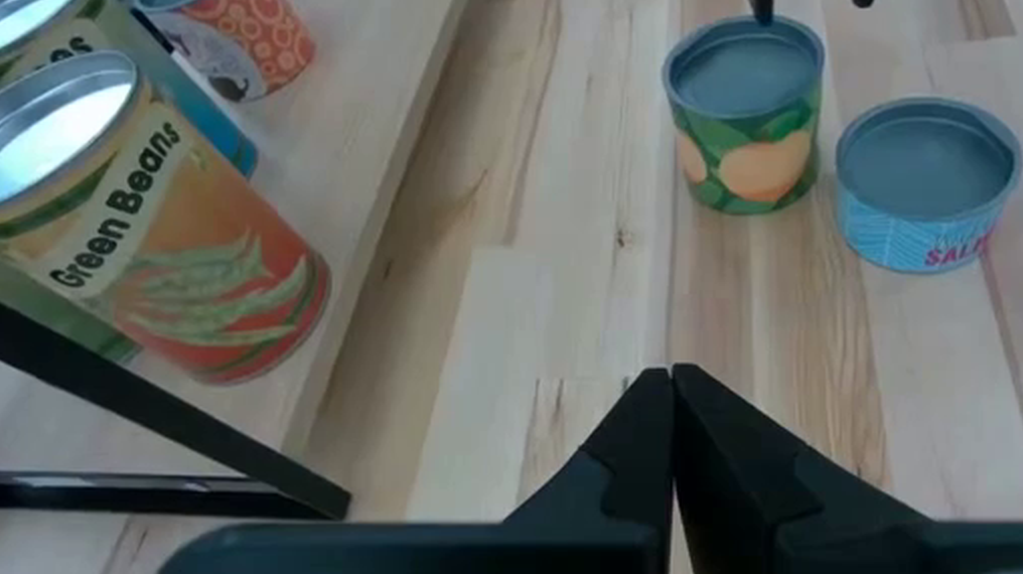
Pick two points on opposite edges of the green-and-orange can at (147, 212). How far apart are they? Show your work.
Real span: about 6.1 cm
Edges: (65, 295), (213, 147)
Span in the image = sqrt((213 - 65)^2 + (295 - 147)^2) = 209 px
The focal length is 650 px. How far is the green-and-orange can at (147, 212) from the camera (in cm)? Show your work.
Depth = focal length * real span / span in the image = 650 * 6.1 / 209 = 19.0 cm
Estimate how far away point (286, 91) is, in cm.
35.9
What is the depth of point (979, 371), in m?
0.228
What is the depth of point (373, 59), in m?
0.358
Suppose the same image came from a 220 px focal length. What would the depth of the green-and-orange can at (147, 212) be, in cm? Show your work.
Depth = focal length * real span / span in the image = 220 * 6.1 / 209 = 6.4 cm
